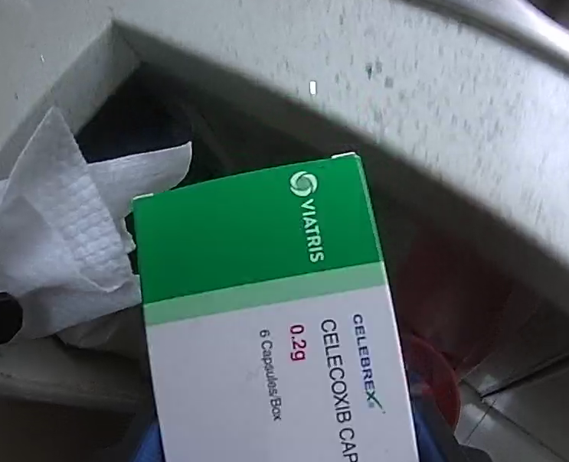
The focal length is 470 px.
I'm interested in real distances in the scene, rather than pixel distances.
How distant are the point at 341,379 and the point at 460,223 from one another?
0.415ft

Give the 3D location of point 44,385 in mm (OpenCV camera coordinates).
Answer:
(-300, 184, 495)

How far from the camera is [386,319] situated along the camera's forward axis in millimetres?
96

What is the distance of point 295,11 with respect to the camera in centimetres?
24.1

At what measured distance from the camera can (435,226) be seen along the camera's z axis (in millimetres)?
222

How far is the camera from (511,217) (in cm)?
16.4

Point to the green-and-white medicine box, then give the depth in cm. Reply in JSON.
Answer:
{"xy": [279, 376], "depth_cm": 9.5}

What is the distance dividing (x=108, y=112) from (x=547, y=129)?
356 millimetres

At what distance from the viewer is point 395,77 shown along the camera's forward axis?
20.4 cm

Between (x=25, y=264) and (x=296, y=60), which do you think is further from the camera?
(x=296, y=60)

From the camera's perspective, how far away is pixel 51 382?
1.682ft

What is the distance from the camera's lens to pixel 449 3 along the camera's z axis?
0.689ft

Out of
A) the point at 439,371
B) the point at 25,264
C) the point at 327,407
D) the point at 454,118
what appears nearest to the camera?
the point at 327,407

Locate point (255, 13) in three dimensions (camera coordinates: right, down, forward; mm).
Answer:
(-17, -128, 249)

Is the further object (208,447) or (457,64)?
(457,64)

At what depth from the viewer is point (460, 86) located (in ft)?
0.632

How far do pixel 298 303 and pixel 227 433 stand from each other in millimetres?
33

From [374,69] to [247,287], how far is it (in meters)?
0.149
